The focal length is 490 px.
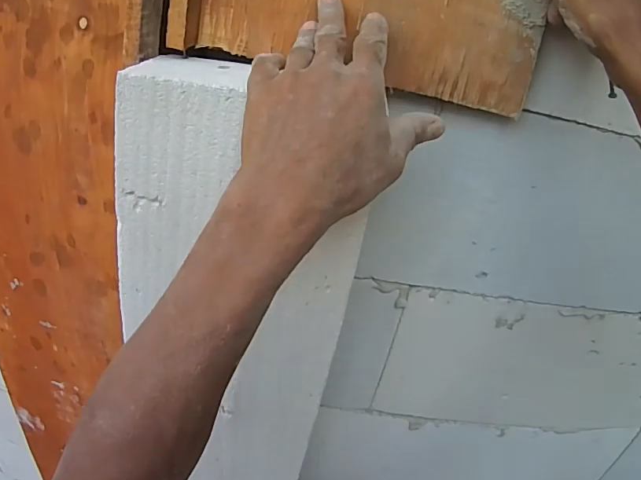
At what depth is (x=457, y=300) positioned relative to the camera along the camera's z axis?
19.87 inches

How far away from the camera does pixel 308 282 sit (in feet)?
1.269

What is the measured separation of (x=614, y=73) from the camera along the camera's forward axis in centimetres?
28.1

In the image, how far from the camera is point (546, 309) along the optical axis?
0.499 meters

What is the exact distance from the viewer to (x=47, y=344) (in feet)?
1.964

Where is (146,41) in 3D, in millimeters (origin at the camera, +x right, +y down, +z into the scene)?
(-146, -166, 365)

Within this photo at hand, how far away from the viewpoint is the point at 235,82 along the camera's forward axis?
1.069 ft

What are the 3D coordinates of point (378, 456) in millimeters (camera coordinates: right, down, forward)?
(86, 309, 637)

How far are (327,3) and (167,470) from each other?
0.342m

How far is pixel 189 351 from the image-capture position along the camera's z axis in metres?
0.239

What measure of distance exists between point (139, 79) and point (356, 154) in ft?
0.566

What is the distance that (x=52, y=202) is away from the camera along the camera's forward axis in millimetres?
483

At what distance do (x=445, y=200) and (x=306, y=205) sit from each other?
9.24 inches

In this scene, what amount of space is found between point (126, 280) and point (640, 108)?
1.425 feet

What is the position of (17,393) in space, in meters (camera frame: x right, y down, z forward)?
(-0.510, 0.283, 0.689)

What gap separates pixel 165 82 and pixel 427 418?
0.507 metres

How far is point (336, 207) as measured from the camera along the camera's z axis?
270mm
